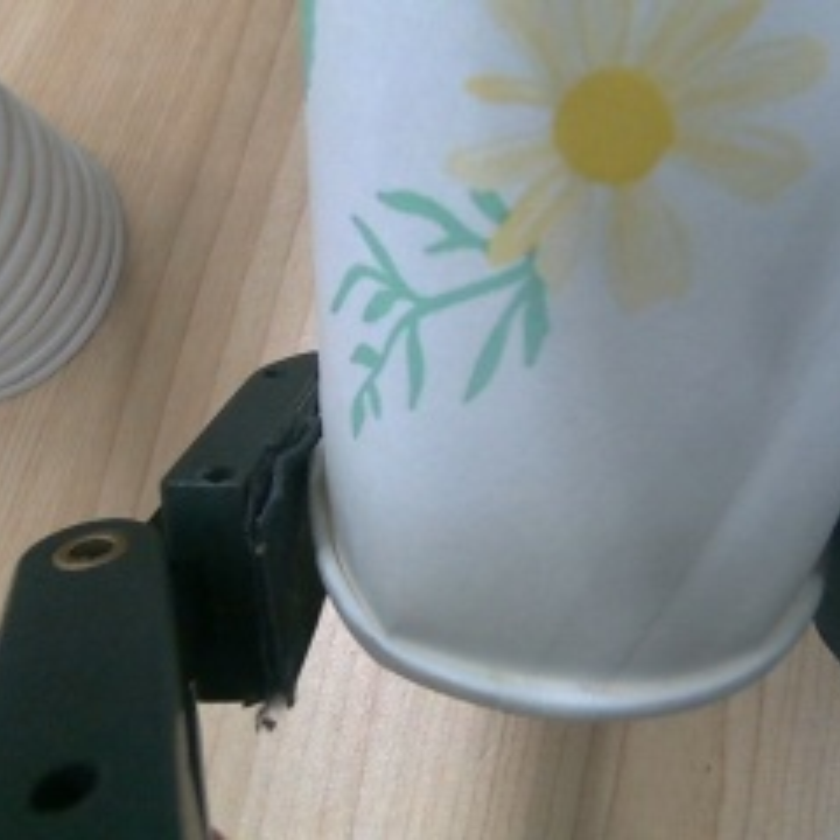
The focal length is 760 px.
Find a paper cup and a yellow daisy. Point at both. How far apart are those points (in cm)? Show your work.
Paper cup: at (649, 190), depth ≈ 3.9 cm
Yellow daisy: at (649, 82), depth ≈ 3.6 cm
Offset in the image plane ≈ 0.5 cm
Depth offset = 3.9 − 3.6 = 0.3 cm
Straight-line distance = √(offset in the image plane² + depth offset²) = √(0.5² + 0.3²) = 0.6 cm
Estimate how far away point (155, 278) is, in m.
0.181
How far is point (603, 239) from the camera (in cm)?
4.0
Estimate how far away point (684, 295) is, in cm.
4.2
